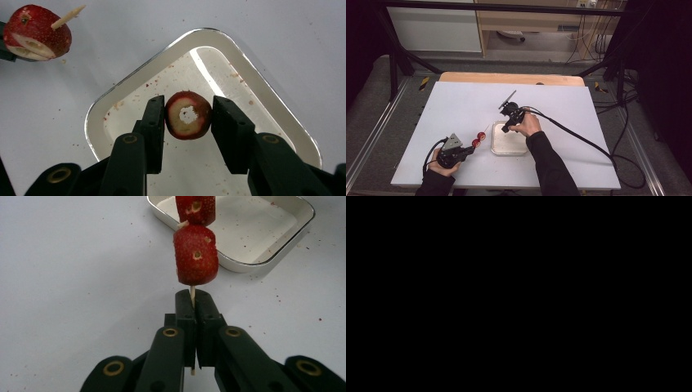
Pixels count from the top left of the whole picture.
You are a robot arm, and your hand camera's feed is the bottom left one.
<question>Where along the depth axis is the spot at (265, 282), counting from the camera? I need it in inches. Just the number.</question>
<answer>6.3</answer>
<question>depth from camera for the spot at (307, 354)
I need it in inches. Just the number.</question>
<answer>5.0</answer>
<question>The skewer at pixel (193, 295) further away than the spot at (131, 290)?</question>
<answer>no</answer>
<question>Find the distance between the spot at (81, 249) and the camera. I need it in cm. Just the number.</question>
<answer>16.7</answer>
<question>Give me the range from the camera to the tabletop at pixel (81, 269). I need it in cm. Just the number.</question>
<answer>15.4</answer>
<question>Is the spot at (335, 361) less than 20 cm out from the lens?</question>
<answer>yes</answer>
